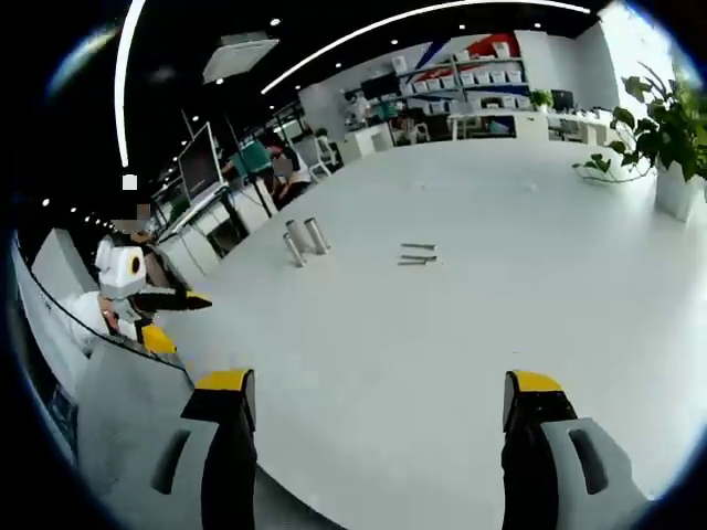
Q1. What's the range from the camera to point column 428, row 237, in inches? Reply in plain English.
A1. The camera is separated from point column 428, row 237 by 14.8 inches.

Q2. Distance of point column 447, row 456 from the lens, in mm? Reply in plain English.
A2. The distance between the lens and point column 447, row 456 is 120 millimeters.

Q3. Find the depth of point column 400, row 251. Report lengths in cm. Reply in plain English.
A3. From the viewpoint of this photo, point column 400, row 251 is 37.0 centimeters away.

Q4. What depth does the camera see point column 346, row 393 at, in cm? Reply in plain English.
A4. Looking through the camera, point column 346, row 393 is about 19.4 centimeters away.

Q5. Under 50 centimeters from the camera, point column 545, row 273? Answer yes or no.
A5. yes

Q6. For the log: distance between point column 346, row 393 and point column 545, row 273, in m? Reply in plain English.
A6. From point column 346, row 393 to point column 545, row 273 it is 0.256 meters.

